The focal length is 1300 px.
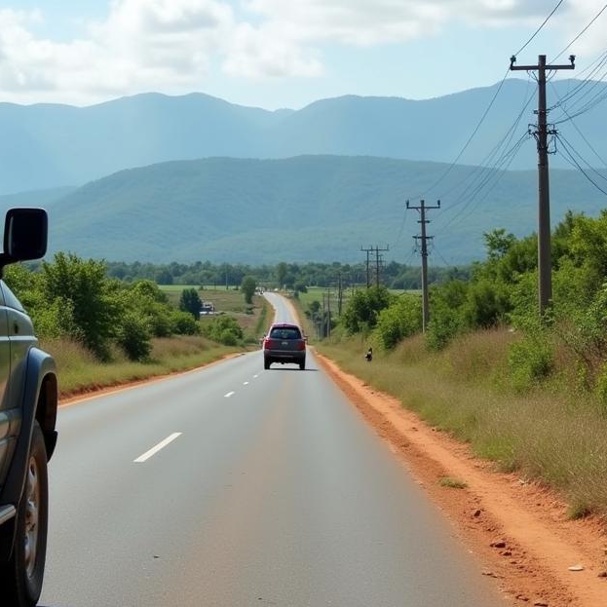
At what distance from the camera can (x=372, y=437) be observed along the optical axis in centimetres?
1992

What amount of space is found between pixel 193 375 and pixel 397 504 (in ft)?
113

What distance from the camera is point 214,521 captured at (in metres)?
10.6

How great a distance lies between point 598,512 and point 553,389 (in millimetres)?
10598

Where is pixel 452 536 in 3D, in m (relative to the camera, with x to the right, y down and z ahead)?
(1.17, 1.83, 10.38)

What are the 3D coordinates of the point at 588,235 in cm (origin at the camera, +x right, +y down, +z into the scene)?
(645, -156, 2985)

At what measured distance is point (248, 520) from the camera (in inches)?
422

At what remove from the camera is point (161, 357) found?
60819 millimetres

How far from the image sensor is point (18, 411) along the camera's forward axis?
21.8 feet

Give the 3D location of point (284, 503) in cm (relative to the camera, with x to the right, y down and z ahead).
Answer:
(-18, 182, 1190)

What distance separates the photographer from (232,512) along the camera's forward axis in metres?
11.1

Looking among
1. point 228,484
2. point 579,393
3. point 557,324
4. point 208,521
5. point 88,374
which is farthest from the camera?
point 88,374

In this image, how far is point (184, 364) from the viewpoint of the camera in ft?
192

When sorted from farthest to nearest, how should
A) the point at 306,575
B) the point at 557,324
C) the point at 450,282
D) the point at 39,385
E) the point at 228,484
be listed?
1. the point at 450,282
2. the point at 557,324
3. the point at 228,484
4. the point at 306,575
5. the point at 39,385

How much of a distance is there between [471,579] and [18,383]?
3.47 metres

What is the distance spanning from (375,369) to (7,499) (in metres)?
39.4

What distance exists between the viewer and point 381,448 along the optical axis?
18.1m

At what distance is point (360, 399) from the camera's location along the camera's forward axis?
31.7 m

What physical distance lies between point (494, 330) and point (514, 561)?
89.6ft

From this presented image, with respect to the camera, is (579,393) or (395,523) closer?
(395,523)

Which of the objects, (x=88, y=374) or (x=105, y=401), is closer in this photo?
(x=105, y=401)

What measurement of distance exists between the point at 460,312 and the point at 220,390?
14.2 meters

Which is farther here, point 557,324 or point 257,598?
point 557,324
